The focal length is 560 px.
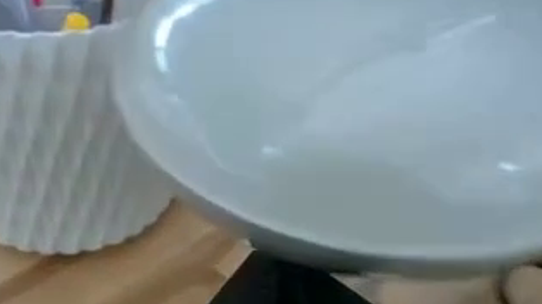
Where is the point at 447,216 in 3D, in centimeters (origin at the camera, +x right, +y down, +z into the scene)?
(2.4, 0.9, 7.9)

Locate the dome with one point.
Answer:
[387, 95]

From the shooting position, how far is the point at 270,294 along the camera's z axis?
84mm

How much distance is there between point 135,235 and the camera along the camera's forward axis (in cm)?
29.2

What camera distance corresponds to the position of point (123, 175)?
0.26 m

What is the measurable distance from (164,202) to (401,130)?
9.05 inches

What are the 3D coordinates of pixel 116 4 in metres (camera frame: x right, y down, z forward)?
(-0.079, -0.075, 0.282)

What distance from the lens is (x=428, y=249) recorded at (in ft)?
0.26

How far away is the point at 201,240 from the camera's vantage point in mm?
296

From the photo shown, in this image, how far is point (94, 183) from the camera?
0.820 ft

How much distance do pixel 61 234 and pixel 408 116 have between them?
0.21 m

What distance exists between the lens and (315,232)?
77mm

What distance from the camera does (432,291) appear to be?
11.32 inches

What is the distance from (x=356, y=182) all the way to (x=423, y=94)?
0.02 meters

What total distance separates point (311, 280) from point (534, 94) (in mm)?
45
